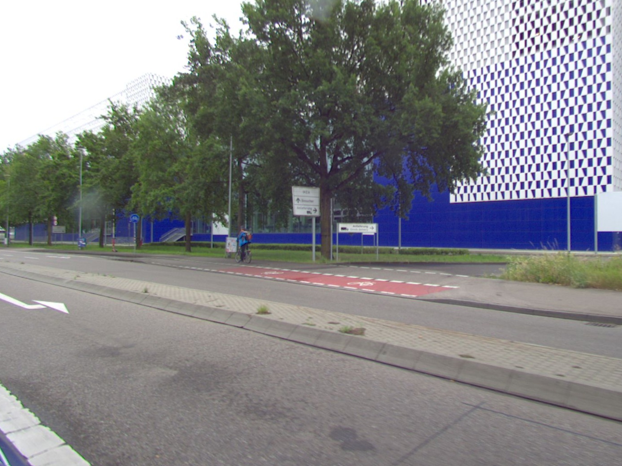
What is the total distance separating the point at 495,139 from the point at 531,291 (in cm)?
3368

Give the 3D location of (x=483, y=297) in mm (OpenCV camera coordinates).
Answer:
(4371, 1592, 11035)

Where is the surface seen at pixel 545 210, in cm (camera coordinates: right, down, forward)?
(2086, -190, 3829)

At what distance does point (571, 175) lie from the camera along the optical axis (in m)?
36.6

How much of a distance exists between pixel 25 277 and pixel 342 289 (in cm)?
1045

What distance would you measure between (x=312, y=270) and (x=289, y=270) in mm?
1115

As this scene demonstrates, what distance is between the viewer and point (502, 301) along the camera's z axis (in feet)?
34.0

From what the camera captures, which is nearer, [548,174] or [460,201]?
[548,174]

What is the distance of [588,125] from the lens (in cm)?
3574

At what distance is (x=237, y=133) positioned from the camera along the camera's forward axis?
20.3 m

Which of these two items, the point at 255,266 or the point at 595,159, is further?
the point at 595,159

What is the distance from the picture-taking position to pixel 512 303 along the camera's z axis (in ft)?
32.9

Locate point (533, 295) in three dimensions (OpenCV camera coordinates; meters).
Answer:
(5.68, 1.57, 11.03)

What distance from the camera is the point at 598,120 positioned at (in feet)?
115

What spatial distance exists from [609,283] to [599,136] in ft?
99.4

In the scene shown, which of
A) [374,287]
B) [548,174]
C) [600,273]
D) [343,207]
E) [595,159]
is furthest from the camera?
[548,174]

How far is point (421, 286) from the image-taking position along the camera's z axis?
13887mm

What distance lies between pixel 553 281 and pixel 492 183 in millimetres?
31515

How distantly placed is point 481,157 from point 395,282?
34.1 feet

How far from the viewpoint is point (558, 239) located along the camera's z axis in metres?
37.5

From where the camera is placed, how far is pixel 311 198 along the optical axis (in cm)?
2241

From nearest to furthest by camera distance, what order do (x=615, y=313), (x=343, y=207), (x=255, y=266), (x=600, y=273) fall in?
(x=615, y=313)
(x=600, y=273)
(x=255, y=266)
(x=343, y=207)
